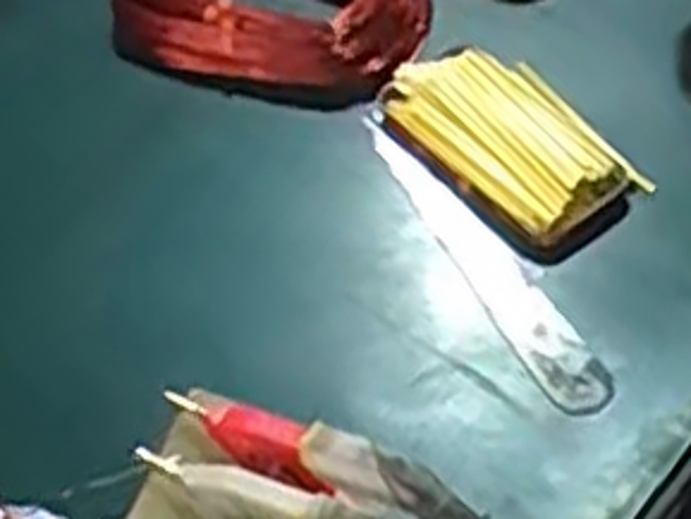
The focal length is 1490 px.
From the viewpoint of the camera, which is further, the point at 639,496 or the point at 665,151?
the point at 665,151

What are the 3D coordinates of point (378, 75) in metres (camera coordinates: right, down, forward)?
(0.020, -0.111, 0.890)

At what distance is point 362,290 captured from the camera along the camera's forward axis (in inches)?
33.38

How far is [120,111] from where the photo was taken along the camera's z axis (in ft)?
3.05

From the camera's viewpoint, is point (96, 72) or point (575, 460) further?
point (96, 72)

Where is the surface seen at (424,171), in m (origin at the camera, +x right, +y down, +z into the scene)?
(0.045, -0.050, 0.845)

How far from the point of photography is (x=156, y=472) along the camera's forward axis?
0.47 meters

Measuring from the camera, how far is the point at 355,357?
2.719 feet

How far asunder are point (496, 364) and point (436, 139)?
15.4 centimetres

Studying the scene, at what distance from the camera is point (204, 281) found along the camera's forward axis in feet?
3.23

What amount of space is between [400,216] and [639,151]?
0.473 ft

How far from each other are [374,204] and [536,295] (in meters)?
0.12

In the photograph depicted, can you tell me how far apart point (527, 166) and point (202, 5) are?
9.32 inches

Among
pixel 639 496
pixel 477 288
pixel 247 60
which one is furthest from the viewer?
pixel 247 60

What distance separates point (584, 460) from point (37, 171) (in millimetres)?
428

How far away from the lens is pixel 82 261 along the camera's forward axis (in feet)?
3.23

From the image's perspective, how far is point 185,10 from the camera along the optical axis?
35.67 inches

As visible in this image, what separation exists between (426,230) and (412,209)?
1.6 cm

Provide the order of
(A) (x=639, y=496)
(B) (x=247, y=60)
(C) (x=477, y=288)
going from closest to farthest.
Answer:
(A) (x=639, y=496) → (C) (x=477, y=288) → (B) (x=247, y=60)

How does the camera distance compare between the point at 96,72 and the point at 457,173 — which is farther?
the point at 96,72

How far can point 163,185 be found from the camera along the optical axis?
0.96 meters

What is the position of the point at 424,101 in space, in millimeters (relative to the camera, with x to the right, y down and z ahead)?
(45, -91, 851)

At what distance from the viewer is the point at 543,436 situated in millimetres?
718
